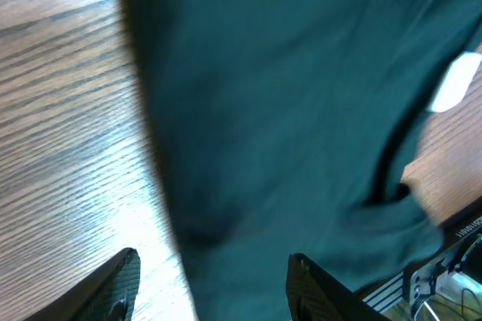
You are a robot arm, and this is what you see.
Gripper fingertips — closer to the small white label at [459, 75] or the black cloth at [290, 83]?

The black cloth

